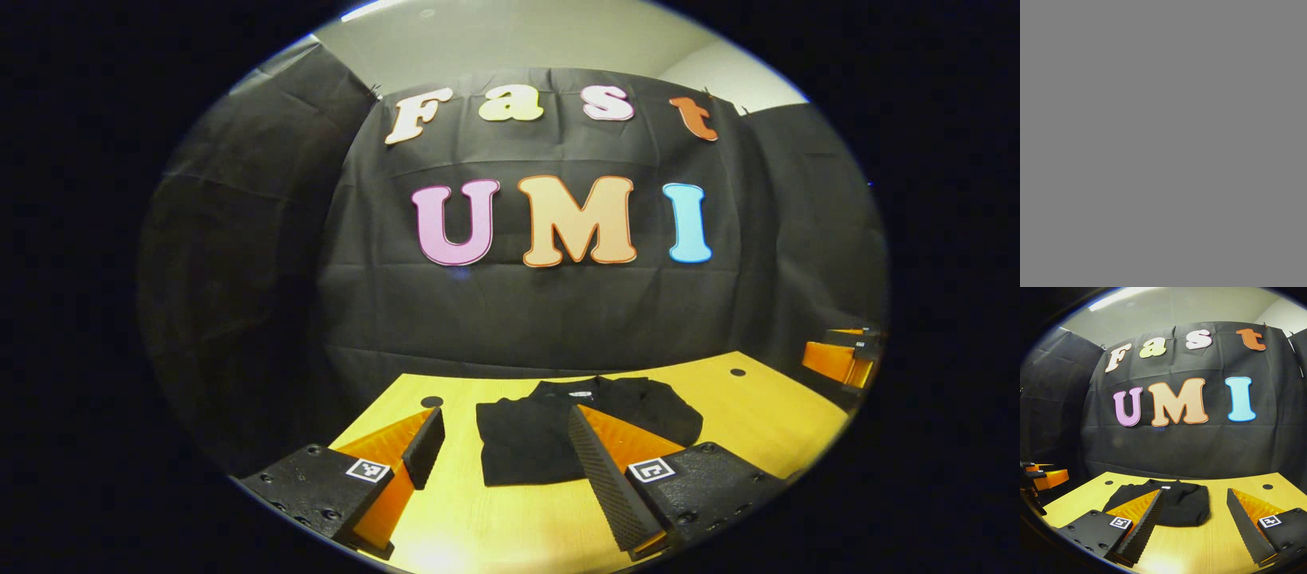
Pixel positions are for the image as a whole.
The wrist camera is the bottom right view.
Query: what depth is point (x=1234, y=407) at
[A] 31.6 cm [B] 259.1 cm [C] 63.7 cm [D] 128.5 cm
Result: C
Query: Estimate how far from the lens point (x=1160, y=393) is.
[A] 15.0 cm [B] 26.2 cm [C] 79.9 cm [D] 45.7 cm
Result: C
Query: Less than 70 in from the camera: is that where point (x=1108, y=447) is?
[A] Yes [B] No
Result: A
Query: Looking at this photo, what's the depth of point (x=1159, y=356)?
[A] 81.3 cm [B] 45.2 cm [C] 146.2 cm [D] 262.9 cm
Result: A
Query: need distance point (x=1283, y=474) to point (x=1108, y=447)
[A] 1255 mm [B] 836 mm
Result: A
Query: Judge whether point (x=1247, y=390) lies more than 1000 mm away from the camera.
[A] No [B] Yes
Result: A
